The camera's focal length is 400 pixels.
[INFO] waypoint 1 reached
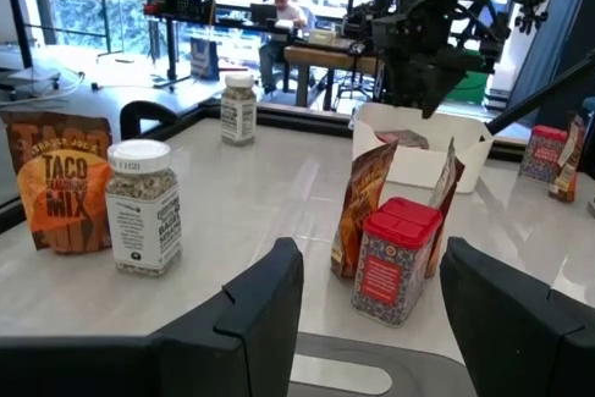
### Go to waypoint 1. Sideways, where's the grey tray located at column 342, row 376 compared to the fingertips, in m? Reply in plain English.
Approximately 0.004 m left.

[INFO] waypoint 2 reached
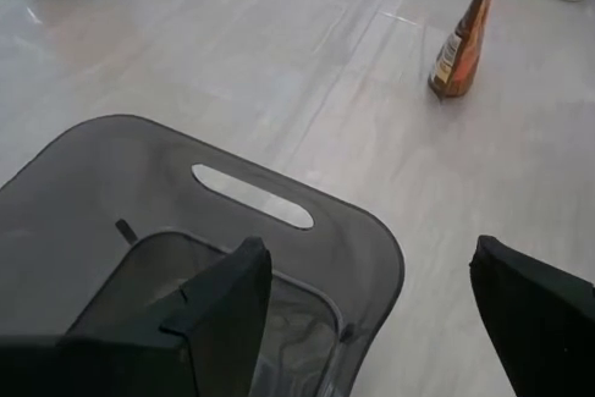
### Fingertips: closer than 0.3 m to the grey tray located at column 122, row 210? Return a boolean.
True

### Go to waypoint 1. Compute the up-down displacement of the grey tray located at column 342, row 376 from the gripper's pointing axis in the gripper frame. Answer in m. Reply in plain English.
Go 0.164 m down.

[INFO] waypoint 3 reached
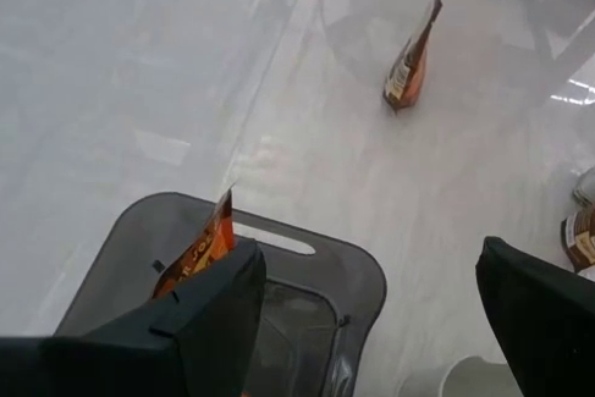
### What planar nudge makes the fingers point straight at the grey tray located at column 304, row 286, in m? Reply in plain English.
Needs 0.031 m left and 0.102 m down to point at the grey tray located at column 304, row 286.

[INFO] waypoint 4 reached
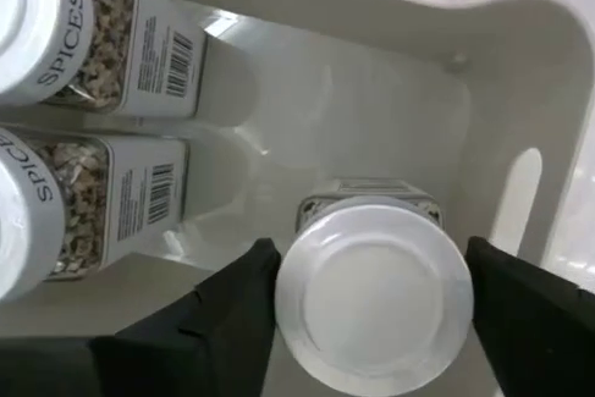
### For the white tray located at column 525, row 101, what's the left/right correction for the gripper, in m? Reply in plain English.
Maybe 0.060 m right.

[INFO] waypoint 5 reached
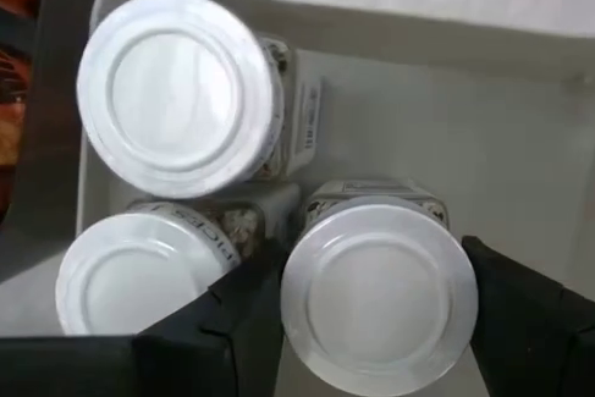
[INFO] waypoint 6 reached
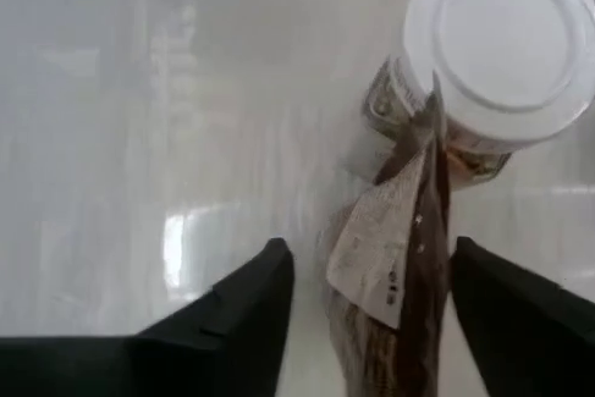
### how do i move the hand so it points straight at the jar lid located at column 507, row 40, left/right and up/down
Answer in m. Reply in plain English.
Go 0.026 m right and 0.057 m up.

